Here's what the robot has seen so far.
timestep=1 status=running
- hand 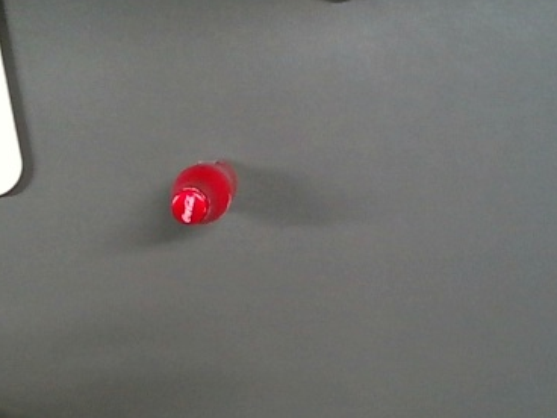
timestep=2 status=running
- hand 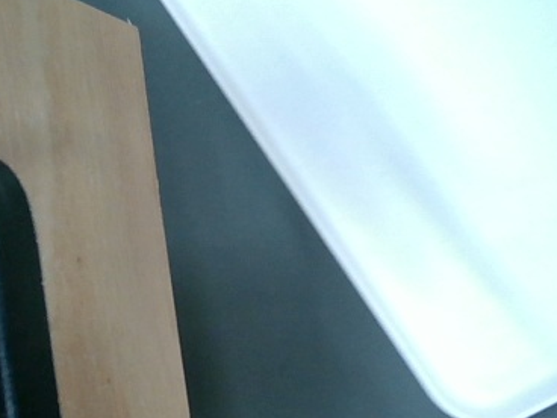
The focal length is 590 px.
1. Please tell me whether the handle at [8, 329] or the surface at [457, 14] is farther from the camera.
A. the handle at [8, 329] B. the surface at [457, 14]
B
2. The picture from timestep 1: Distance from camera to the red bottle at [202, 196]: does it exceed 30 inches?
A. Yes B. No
B
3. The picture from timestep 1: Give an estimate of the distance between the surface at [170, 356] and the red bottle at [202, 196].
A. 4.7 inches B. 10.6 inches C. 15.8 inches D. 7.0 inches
B
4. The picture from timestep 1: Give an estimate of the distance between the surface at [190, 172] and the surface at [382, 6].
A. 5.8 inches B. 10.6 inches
B
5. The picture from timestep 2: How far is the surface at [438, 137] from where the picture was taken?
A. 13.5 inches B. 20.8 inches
A
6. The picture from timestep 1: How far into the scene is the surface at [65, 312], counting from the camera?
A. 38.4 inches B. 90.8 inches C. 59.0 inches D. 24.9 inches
D
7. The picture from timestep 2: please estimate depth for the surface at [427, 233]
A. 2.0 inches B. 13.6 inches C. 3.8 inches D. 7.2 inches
B
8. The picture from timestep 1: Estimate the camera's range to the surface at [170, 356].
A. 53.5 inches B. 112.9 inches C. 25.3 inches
C
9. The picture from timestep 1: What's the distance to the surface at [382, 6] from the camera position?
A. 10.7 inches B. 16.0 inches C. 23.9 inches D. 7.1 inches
C
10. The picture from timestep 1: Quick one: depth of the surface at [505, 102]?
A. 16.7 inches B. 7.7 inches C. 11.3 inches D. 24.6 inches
D
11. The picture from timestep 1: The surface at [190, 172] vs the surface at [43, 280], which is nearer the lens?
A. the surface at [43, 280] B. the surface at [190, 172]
B
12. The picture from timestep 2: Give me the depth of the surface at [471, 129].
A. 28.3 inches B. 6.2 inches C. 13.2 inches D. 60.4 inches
C
